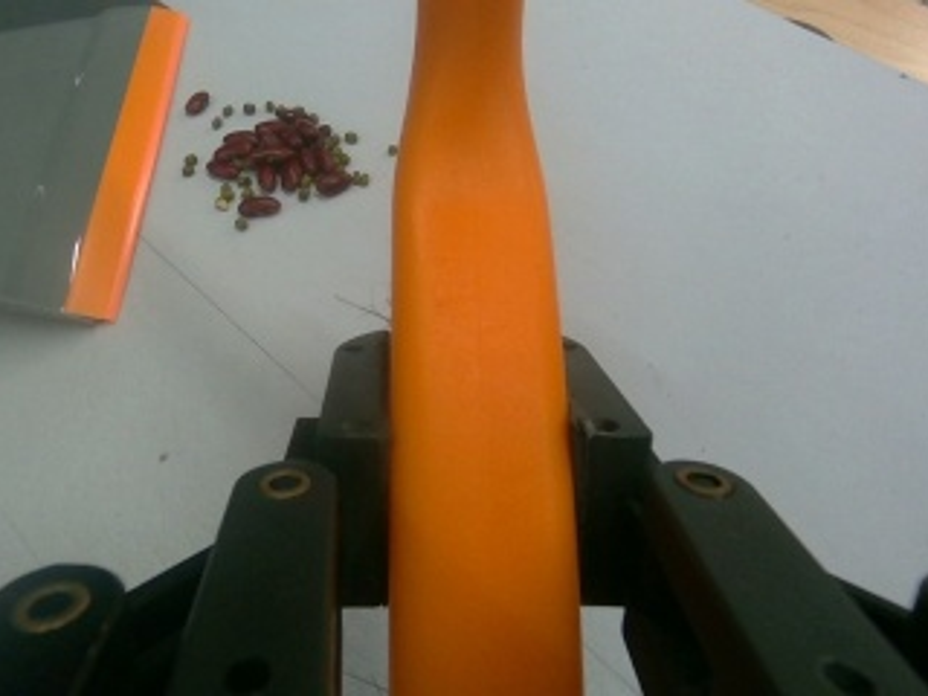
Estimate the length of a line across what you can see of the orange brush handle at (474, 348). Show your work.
Actual size ~ 2.3 cm
Edges: (391, 350), (559, 346)
Size in pixels = sqrt((559 - 391)**2 + (350 - 346)**2) = 168 px
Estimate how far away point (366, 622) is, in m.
0.179
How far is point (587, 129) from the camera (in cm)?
27.2
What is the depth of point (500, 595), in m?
0.072
